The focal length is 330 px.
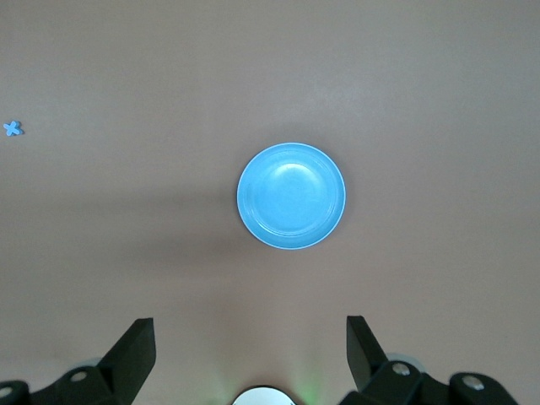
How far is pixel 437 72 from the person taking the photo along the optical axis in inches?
22.39

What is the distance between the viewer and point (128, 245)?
64.3cm

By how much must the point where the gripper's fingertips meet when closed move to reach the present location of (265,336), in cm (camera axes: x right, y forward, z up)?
(-0.3, 51.5, -21.6)

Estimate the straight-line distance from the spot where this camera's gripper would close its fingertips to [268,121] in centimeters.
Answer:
47.5

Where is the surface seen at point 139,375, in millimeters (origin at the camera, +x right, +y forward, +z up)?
(-54, 131, -70)

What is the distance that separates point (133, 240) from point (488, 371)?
0.788m

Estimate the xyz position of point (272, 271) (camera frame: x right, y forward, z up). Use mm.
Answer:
(2, 649, -134)

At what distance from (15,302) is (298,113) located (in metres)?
0.691

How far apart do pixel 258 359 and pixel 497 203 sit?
1.867 feet

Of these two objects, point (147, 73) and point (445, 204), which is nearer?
point (147, 73)

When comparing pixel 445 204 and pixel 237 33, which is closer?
pixel 237 33

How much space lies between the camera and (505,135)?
588mm

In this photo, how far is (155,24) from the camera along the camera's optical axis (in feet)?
1.835

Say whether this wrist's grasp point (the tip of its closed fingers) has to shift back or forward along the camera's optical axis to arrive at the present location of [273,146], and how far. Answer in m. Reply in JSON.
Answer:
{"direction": "forward", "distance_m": 0.414}

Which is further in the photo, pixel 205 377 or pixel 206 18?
pixel 205 377

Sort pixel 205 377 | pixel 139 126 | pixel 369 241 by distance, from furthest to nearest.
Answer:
pixel 205 377
pixel 369 241
pixel 139 126

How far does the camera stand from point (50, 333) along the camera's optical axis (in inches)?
26.96

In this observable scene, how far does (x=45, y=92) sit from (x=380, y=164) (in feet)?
2.050

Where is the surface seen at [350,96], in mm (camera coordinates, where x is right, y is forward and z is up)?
(140, 579, 191)

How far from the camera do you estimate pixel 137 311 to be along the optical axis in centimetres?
67.1

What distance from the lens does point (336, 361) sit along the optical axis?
27.11 inches

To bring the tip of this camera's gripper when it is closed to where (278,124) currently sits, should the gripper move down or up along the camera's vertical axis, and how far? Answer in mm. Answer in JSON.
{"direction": "up", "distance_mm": 204}

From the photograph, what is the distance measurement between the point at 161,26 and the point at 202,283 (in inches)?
18.85

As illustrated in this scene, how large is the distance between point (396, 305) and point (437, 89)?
420 millimetres

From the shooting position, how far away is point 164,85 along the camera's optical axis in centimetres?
58.0

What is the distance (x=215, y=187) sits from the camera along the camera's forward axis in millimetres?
617

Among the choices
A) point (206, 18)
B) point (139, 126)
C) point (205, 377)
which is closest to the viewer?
point (206, 18)
